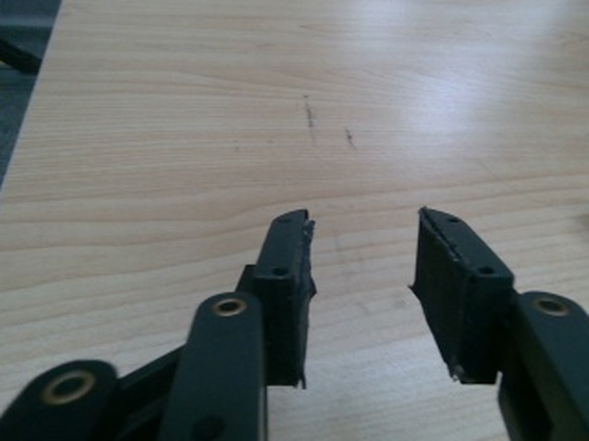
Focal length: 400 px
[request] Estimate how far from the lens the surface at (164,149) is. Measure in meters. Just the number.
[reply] 0.212
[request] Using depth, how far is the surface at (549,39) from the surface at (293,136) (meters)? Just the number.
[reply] 0.257
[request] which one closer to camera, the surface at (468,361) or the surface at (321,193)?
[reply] surface at (468,361)
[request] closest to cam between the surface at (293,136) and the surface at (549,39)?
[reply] surface at (293,136)
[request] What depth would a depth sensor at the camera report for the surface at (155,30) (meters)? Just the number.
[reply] 0.276
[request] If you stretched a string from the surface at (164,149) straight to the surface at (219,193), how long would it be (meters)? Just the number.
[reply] 0.042
